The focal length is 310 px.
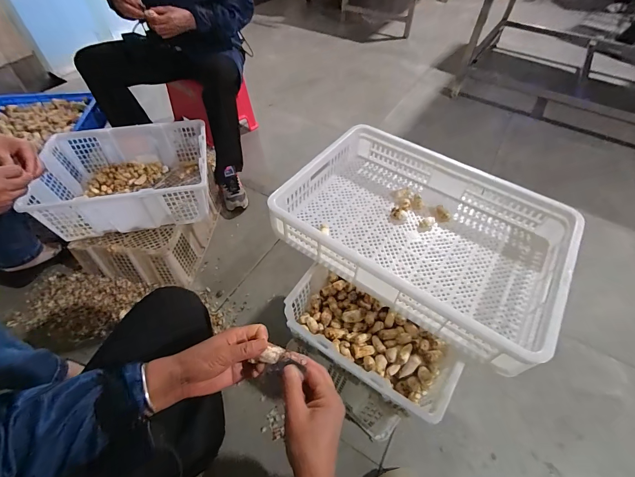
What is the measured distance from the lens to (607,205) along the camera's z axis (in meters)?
1.850

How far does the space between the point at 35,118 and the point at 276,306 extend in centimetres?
116.5

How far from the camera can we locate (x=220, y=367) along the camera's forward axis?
38.4 centimetres

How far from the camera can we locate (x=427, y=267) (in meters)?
0.706

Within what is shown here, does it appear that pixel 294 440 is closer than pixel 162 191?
Yes

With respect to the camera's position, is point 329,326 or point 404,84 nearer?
point 329,326

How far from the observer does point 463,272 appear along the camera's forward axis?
700mm

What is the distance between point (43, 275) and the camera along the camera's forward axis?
41.76 inches

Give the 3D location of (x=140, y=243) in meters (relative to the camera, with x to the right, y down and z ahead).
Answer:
(-0.548, 0.016, 0.955)

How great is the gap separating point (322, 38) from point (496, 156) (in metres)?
1.620

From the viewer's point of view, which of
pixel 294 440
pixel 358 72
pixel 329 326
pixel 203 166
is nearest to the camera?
pixel 294 440

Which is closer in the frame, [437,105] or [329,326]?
[329,326]

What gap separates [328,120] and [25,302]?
1.561 meters

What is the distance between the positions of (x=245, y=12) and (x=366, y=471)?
4.815 feet

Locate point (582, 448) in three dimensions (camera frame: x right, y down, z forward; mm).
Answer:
(679, 537, 788)

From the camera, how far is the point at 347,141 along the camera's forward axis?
0.834 meters

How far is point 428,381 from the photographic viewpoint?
0.602 meters

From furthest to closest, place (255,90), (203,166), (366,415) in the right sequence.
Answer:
(255,90) → (203,166) → (366,415)

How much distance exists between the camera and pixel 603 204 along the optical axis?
1864mm

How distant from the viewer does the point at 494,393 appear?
82.5 cm

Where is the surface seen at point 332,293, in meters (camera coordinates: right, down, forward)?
(0.036, 0.132, 0.738)

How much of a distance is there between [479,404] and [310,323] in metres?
0.523

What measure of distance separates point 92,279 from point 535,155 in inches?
81.25
